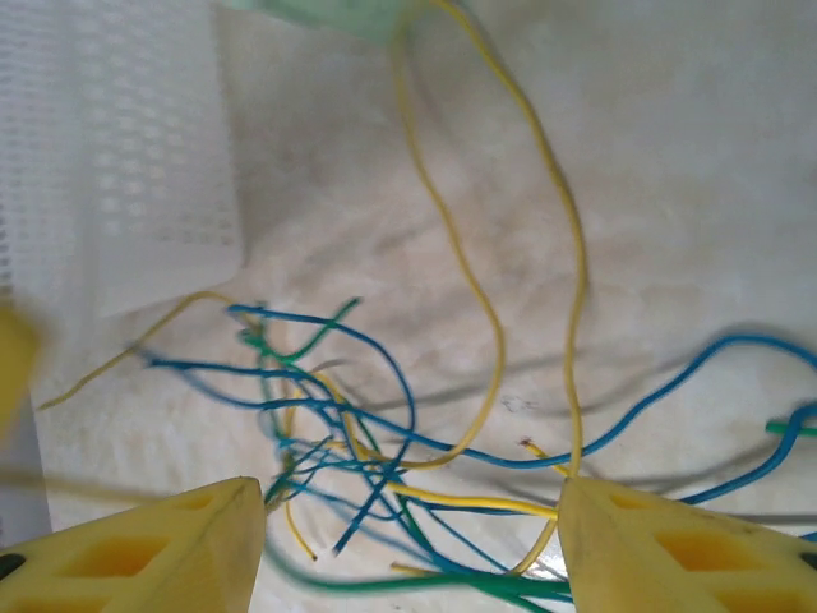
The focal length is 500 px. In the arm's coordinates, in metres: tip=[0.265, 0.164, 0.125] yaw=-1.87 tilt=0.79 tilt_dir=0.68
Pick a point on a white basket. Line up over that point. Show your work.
White basket: at (120, 213)
Where the gripper would land: (611, 399)
Offset right in the image ≈ -0.187 m
Offset up in the image ≈ 0.074 m
Image right, in the arm's axes = (cos(yaw), sin(yaw)) = (cos(-1.87), sin(-1.87)) = (-0.295, -0.956)
Image up, in the arm's axes = (-sin(yaw), cos(yaw)) = (0.956, -0.295)
Move = offset right × image right + offset up × image up = -0.187 × (-0.295, -0.956) + 0.074 × (0.956, -0.295) = (0.126, 0.157) m
Target = tip + move = (0.265, 0.164) + (0.126, 0.157) = (0.391, 0.321) m
Length of the move = √(0.126² + 0.157²) = 0.201 m
Already lined up (within 0.02 m)? 0.201 ≥ 0.02, so no
